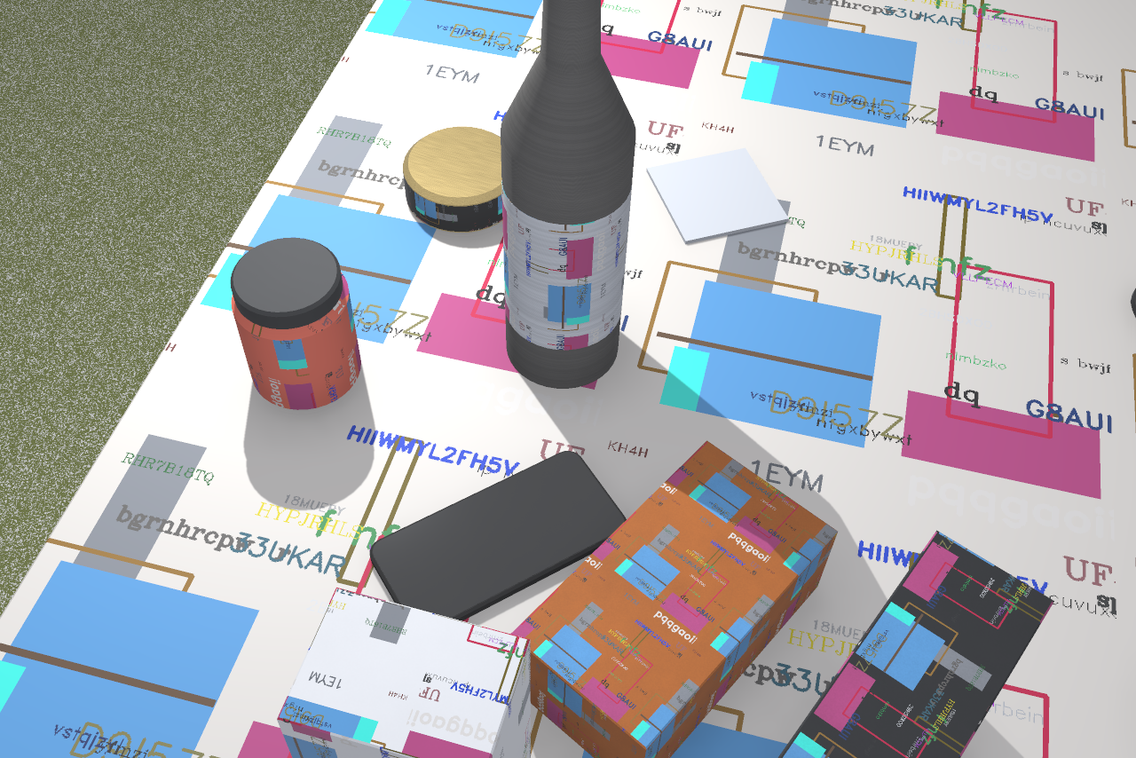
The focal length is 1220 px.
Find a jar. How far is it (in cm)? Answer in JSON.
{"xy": [295, 323], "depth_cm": 72.4}
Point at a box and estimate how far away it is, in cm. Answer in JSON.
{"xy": [673, 608], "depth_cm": 63.7}
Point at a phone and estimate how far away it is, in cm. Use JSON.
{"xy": [498, 539], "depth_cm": 72.4}
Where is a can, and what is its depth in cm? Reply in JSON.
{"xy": [455, 179], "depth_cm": 87.8}
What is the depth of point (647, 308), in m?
0.852
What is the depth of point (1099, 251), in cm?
89.7
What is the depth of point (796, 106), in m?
0.992
